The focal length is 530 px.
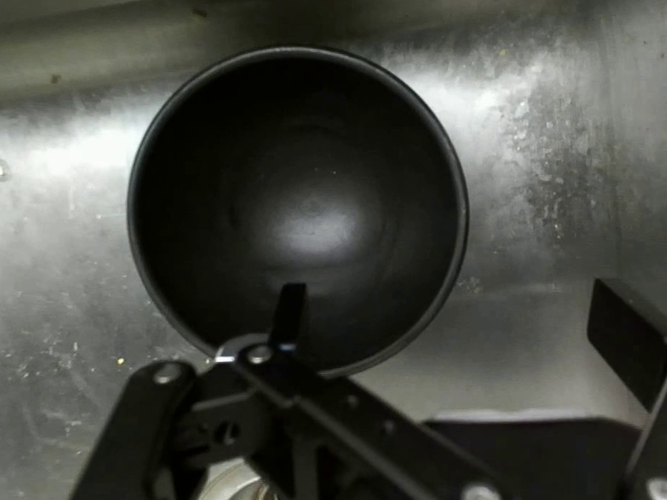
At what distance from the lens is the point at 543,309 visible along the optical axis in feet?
0.757

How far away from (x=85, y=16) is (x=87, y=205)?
0.083 m

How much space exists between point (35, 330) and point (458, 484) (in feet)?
0.831

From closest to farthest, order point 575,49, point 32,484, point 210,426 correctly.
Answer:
point 210,426 < point 575,49 < point 32,484

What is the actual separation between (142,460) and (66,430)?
21.8 cm

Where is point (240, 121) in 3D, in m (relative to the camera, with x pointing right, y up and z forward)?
(-0.036, 0.051, 0.208)

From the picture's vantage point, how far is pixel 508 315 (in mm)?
234

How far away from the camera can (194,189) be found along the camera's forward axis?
0.212 meters

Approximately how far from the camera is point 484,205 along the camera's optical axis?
0.748ft

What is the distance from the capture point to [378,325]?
0.204 m

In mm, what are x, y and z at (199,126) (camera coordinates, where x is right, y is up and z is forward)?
(-50, 46, 198)

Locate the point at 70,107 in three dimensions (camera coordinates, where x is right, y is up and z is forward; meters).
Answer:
(-0.119, 0.065, 0.243)

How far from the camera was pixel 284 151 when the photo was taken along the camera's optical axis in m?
0.221

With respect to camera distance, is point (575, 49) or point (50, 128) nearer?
point (575, 49)

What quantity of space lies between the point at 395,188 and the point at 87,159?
0.473 ft

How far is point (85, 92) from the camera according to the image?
0.790 ft

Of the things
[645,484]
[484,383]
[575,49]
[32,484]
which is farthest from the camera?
[32,484]

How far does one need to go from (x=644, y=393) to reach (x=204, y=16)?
0.686 ft

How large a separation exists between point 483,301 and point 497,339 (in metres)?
0.019

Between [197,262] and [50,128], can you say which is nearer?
[197,262]

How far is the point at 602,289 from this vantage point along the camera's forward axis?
0.499 feet

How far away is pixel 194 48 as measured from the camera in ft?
0.751
